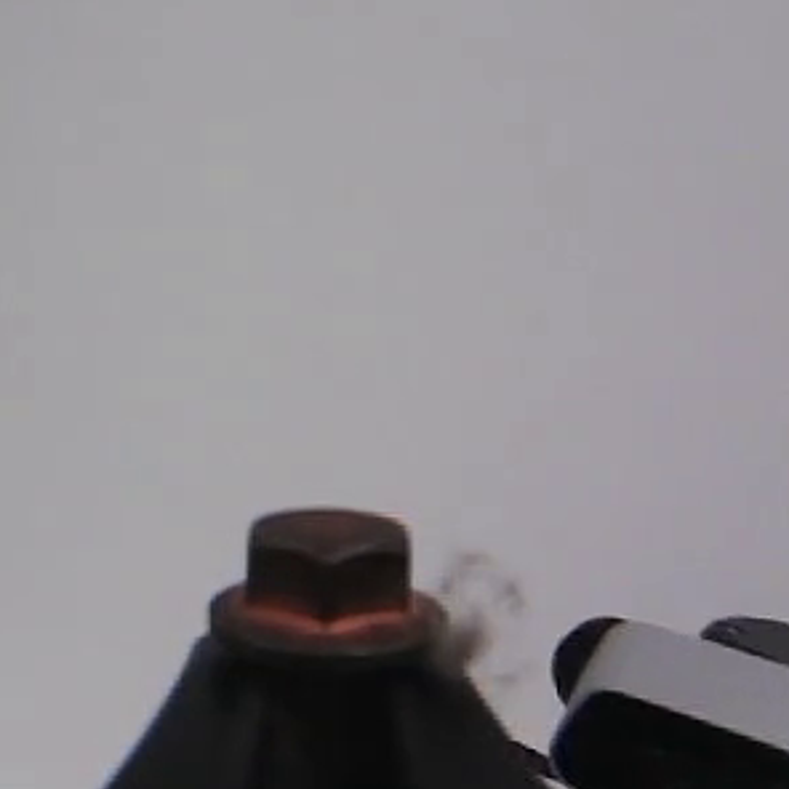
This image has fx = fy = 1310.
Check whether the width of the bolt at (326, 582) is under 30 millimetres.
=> yes
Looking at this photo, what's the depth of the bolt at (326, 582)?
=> 10.5 centimetres
